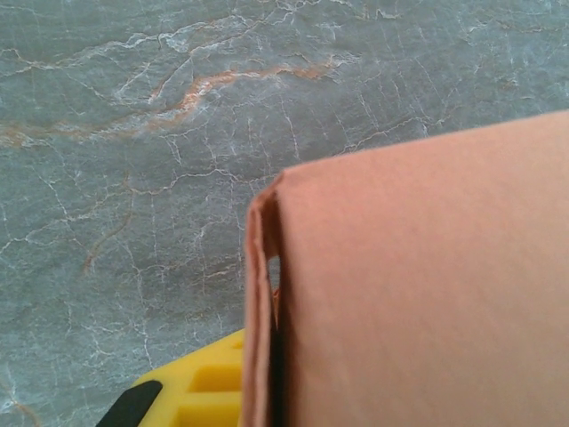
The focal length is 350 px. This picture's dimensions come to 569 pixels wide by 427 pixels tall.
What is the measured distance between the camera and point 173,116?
0.520ft

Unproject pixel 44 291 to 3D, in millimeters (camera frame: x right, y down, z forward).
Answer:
(-91, 30, 134)

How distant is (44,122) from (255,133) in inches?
3.50

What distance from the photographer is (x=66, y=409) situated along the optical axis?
0.130 m

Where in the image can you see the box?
(428, 286)

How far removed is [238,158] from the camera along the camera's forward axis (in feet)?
0.538

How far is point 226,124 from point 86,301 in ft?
0.315

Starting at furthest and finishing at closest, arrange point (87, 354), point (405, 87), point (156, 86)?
point (405, 87)
point (156, 86)
point (87, 354)

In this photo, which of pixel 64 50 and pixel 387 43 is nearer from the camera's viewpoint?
pixel 64 50

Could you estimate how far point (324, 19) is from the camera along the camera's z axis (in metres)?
0.190

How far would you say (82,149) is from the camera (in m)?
0.145

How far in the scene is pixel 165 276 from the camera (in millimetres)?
147

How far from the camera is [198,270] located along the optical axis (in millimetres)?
151

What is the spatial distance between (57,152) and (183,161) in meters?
0.050

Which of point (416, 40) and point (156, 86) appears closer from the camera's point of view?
point (156, 86)

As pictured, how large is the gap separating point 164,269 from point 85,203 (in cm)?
4.2

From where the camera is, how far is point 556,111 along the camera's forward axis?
0.758 feet

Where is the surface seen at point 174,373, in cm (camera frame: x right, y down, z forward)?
(-2.0, 3.0, 6.6)
